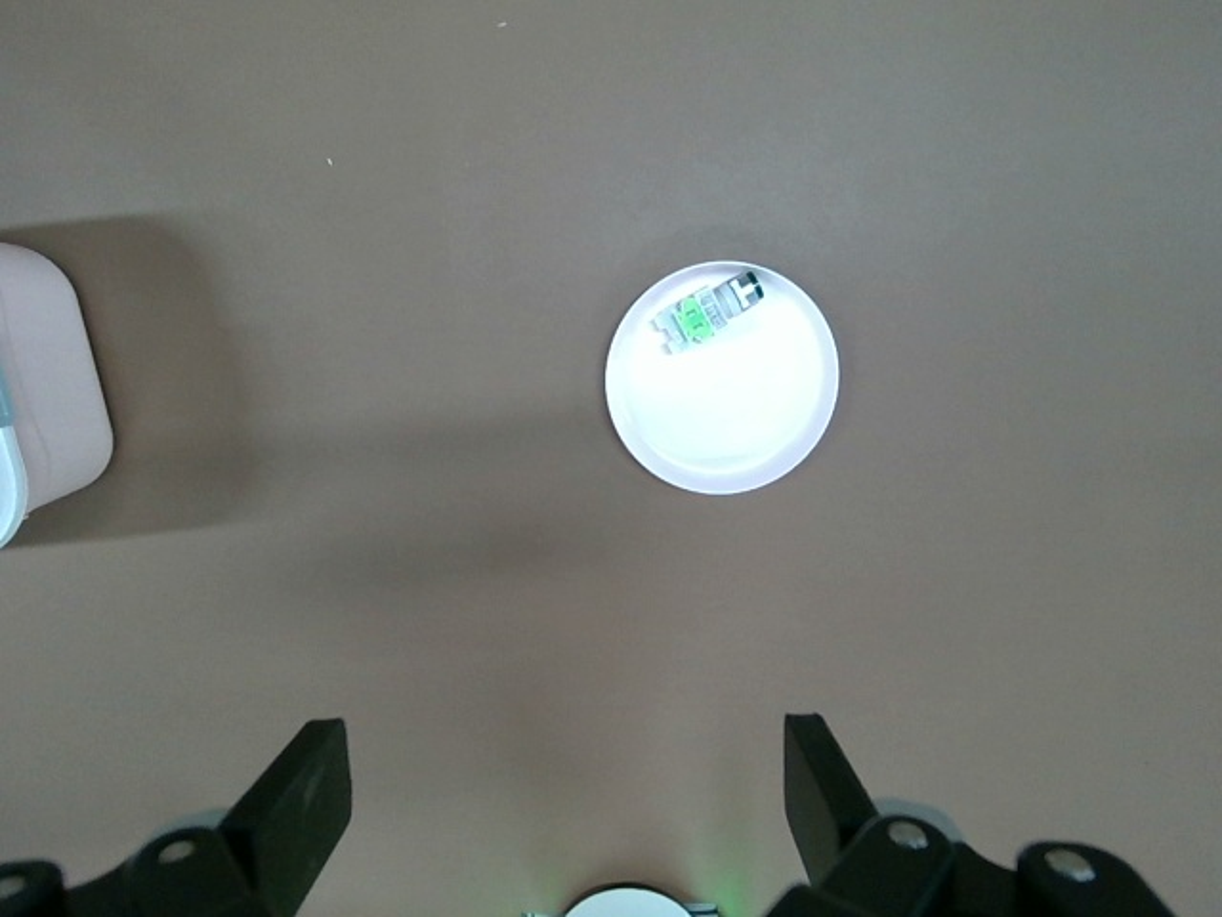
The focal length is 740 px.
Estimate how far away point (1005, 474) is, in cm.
61.5
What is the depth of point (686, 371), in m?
0.599
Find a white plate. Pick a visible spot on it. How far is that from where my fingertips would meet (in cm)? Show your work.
Where the fingertips would meet: at (566, 730), depth ≈ 16.4 cm
White plate: at (722, 415), depth ≈ 60.5 cm
Forward = object depth − fingertip depth = 60.5 − 16.4 = 44.1 cm
Right of the fingertips ≈ 9.9 cm
Down from the fingertips ≈ -9.7 cm
Distance = √(forward² + right² + down²) = √(44.1² + 9.9² + (-9.7)²) = 46.2 cm
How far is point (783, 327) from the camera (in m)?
0.588
